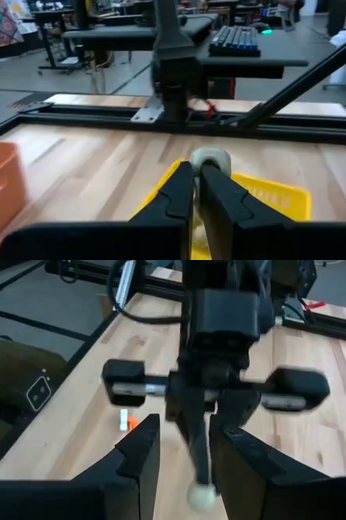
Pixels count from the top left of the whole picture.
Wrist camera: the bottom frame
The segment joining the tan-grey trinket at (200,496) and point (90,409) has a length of 28.4 centimetres.
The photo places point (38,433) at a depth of 37.4 centimetres.
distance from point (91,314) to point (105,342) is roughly 165.6 centimetres
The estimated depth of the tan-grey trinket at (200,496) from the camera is 18.1 centimetres.
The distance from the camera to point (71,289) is 227.9 centimetres.
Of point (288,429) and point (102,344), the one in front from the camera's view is point (288,429).
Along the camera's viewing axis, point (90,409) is 41.5 centimetres out.
